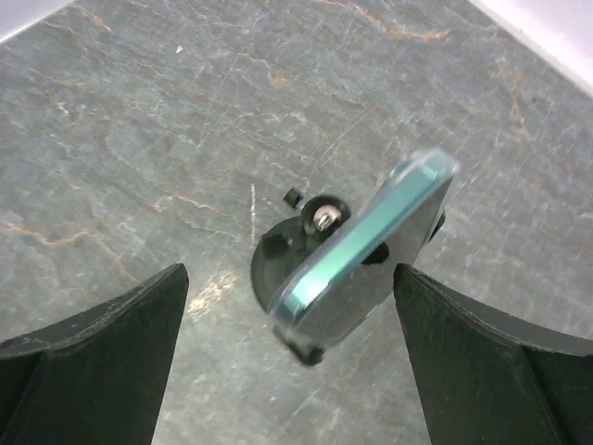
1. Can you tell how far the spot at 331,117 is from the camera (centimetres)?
40.5
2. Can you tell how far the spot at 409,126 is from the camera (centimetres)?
40.2
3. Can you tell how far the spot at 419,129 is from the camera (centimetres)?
40.1
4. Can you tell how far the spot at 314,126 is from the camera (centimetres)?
40.2
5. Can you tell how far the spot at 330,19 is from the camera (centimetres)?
44.9
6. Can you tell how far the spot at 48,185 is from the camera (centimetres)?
37.9
